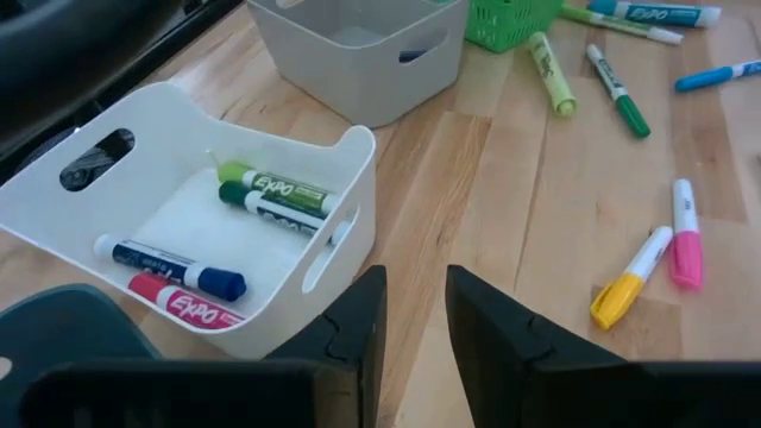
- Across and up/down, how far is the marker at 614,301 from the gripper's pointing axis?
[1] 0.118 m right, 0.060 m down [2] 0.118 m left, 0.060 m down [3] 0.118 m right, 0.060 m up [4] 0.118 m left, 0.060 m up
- 1
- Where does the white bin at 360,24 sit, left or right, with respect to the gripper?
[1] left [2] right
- 1
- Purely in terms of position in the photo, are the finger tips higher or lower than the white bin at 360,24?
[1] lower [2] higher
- 1
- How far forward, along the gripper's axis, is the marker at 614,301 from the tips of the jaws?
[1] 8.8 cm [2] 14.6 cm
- 1
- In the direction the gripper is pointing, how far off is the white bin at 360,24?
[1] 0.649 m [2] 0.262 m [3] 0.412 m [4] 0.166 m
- 3
